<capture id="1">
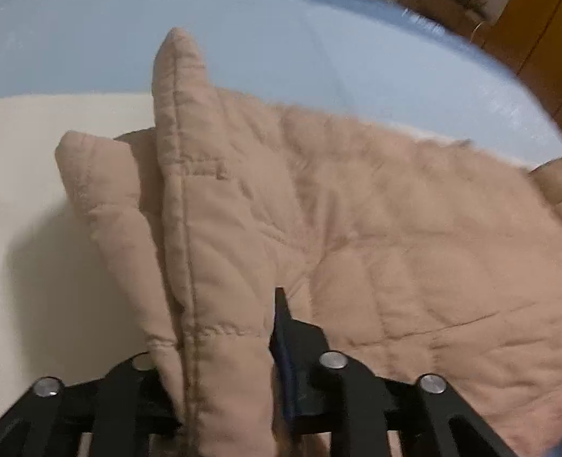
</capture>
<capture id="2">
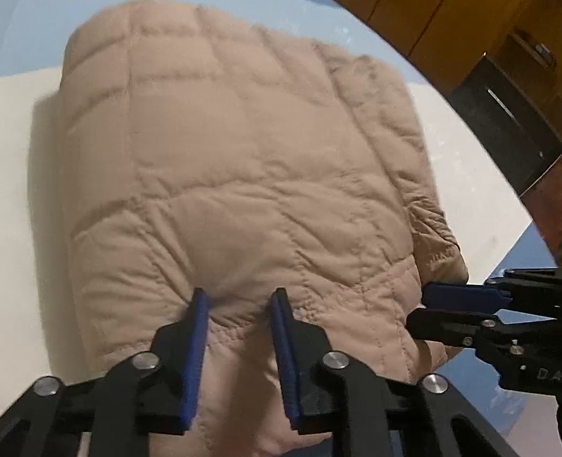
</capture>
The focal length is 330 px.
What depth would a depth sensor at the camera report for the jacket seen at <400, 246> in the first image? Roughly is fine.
Approximately 177 millimetres
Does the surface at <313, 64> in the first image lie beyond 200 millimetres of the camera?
Yes
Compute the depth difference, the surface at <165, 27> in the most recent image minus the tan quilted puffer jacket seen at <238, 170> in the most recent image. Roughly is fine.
Approximately 29 millimetres
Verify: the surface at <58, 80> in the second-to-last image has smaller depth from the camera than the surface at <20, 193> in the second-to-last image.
No
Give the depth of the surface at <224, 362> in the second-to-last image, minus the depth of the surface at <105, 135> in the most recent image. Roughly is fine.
-65 millimetres
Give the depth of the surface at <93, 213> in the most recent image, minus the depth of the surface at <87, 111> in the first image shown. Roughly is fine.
-91 millimetres
